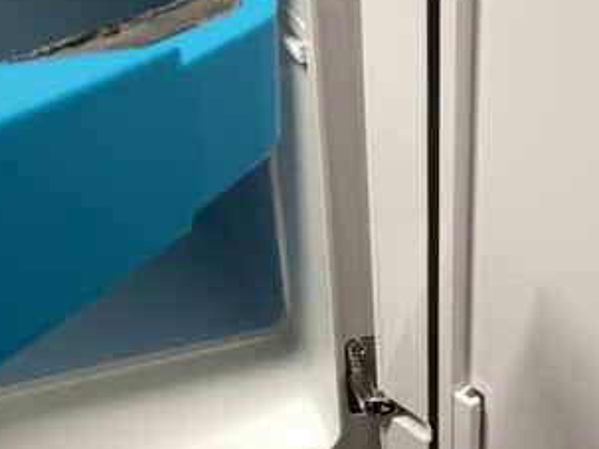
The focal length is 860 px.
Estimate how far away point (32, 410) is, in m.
0.351
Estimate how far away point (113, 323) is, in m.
0.380
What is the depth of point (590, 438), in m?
0.243
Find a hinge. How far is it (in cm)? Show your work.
Position in the image: (364, 392)
Edges: (349, 341), (376, 414)
Apparent size = sqrt((376 - 349)^2 + (414 - 341)^2) = 78 px
Actual size ≈ 2.7 cm
Depth = focal length * actual size / apparent size = 860 * 2.7 / 78 = 29.8 cm
